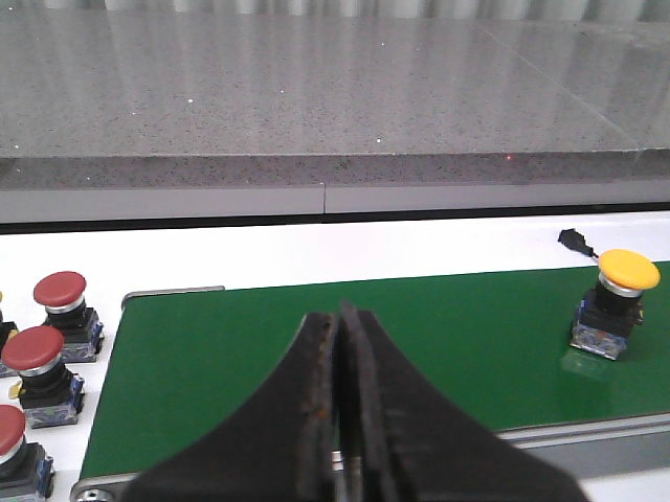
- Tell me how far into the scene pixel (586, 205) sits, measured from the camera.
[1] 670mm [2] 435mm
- 1
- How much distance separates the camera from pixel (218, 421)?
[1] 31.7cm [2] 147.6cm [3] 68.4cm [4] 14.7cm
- 1
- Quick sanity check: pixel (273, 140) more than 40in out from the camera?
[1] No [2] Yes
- 1
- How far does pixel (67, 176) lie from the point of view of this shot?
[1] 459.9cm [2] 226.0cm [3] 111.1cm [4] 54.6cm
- 4
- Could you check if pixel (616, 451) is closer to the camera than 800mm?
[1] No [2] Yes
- 2
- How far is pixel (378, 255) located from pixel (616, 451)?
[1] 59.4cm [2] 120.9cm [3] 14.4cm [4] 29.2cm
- 4
